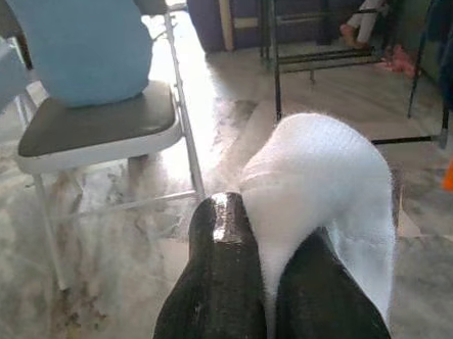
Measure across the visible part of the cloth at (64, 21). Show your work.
Physical size ≈ 25.4 cm
Edge pixels: (25, 34), (133, 1)
Size in the image = √((133 - 25)² + (34 - 1)²) = 113 px
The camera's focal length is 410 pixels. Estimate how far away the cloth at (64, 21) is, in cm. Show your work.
Distance = focal length · physical size / size in the image = 410 · 25.4 / 113 = 92.2 cm
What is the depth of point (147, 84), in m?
1.02
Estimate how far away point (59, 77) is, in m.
0.95
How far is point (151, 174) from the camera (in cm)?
140.5
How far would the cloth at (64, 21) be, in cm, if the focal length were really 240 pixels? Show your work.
Distance = focal length · physical size / size in the image = 240 · 25.4 / 113 = 53.9 cm
